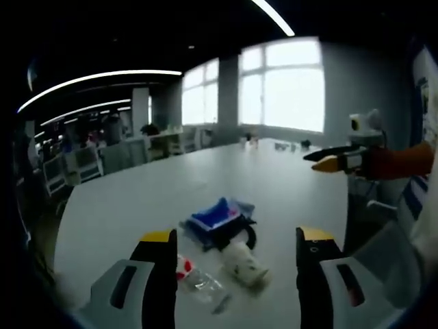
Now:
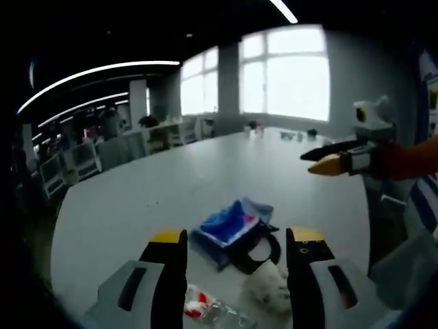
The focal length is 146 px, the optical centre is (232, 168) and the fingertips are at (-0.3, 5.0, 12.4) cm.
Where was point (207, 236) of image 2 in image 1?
[196, 222]
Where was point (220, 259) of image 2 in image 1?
[206, 241]
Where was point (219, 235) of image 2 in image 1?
[206, 221]
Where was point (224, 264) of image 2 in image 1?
[209, 247]
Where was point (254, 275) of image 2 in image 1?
[227, 249]
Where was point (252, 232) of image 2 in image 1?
[234, 223]
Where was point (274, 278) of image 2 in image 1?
[242, 252]
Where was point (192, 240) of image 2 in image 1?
[186, 227]
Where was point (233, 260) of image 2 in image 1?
[217, 244]
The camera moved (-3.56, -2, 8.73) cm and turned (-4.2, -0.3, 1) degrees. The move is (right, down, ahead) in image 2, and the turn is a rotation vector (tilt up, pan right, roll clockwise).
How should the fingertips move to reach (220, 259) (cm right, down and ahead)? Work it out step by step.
Same point in image 1: (206, 241)
Lens distortion: too large to triangulate
Estimated depth: about 24.2 cm
Right of the camera: about -2.4 cm
Down from the camera: about 17.5 cm
Offset = (right, down, depth) - fingertips = (-2.4, 17.5, 24.2) - (-0.3, 5.0, 12.4) = (-2.1, 12.5, 11.8) cm
Between the fingers? no
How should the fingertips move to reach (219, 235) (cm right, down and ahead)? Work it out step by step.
Same point in image 1: (206, 221)
Lens distortion: small
Corrected for the turn = (206, 221) rotated by (4.2, 0.3, -1) degrees = (208, 210)
Disparity in y = 210 - 235 = -25 px
Pixels from centre = 210 - 168 = 42 px
Depth = (focal length * move down - pixels from centre * move ahead) / disparity = (146 * (-2) - 42 * 8.73) / (-25) = (-292 - 366.66) / (-25) = -658.66 / (-25) = 26.3 cm
Right of the camera: about -2.7 cm
Down from the camera: about 13.0 cm
Offset = (right, down, depth) - fingertips = (-2.7, 13.0, 26.3) - (-0.3, 5.0, 12.4) = (-2.4, 8.0, 13.9) cm
Between the fingers? no
